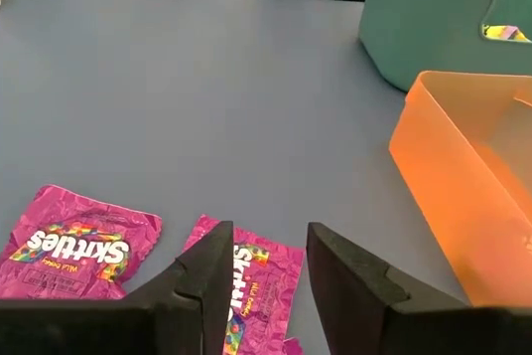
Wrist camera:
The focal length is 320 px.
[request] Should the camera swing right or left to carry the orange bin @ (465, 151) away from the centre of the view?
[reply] left
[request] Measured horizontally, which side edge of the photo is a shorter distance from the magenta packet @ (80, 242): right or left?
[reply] left
